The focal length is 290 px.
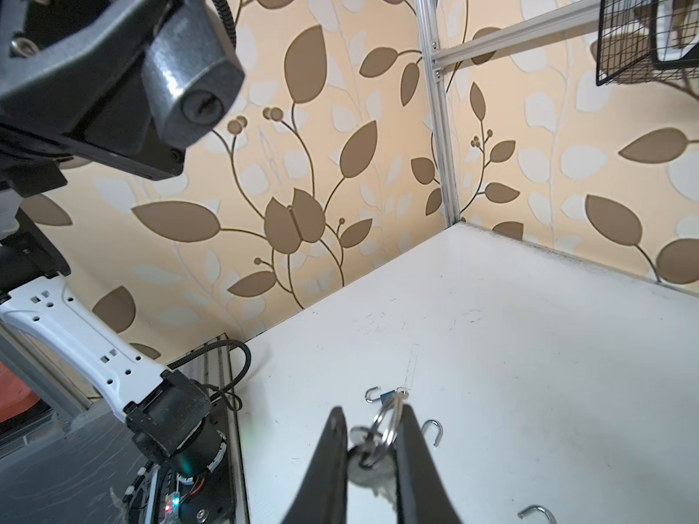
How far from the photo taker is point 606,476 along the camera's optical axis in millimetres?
297

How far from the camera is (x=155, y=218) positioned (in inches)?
24.61

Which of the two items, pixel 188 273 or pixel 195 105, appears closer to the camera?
pixel 195 105

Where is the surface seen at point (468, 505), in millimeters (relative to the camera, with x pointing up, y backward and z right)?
(-252, -320, 132)

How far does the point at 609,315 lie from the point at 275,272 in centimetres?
68.8

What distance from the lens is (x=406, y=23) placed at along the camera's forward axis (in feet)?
2.300

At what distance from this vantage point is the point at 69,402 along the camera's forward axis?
0.641m

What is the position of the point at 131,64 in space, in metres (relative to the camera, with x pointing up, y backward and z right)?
(0.068, -0.114, -0.080)

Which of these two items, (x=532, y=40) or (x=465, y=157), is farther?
(x=465, y=157)

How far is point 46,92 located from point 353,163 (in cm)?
67.9

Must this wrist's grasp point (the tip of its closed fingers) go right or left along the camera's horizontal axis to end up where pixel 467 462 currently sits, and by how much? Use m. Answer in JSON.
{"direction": "right", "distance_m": 0.139}

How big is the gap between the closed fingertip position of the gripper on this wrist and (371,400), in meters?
0.402

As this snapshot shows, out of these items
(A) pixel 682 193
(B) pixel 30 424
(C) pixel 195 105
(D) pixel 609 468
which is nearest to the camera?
(C) pixel 195 105

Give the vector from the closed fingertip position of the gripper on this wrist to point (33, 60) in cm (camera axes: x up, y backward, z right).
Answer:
(11.4, -1.6, -11.7)

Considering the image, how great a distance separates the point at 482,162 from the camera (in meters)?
0.747

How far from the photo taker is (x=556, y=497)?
0.298m

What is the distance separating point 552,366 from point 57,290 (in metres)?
0.671

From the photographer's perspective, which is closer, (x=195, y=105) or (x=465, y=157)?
(x=195, y=105)

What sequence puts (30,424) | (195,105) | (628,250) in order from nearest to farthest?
1. (195,105)
2. (628,250)
3. (30,424)

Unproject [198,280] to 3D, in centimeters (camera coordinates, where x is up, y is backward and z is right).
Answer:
(-3.8, -69.5, -33.6)

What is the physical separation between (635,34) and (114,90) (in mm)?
591

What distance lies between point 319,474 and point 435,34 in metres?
0.894

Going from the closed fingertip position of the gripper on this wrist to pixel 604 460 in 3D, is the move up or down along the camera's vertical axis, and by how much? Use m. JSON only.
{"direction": "down", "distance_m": 0.158}

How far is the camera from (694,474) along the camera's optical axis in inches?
10.75

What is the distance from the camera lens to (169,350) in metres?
0.716

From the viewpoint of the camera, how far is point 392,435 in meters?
0.077

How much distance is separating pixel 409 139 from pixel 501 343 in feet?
1.841
